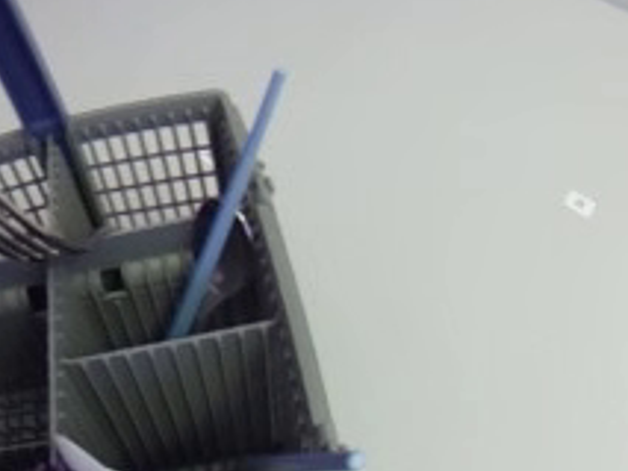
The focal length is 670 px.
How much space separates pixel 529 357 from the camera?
324mm

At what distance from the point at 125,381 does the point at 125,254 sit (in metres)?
0.05

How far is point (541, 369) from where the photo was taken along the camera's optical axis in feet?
1.05

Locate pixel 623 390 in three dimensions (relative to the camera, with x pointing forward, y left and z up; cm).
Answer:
(31.2, -16.5, -6.9)

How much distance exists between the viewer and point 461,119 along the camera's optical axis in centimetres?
43.6

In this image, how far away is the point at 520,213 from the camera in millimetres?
385

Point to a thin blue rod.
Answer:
(219,228)

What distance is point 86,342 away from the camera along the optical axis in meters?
0.25

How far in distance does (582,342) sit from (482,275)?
0.07 m

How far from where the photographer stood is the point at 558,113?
0.44 meters

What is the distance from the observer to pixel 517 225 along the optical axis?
379mm

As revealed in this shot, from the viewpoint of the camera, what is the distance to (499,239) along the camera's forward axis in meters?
0.37

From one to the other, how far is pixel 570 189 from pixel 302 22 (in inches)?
9.54

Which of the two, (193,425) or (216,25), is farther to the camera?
(216,25)

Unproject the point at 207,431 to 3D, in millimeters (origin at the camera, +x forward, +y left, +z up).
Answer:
(253, 40, -76)

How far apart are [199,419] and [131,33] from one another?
370 mm

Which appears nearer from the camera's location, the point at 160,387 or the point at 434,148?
the point at 160,387

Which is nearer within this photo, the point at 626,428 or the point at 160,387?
the point at 160,387
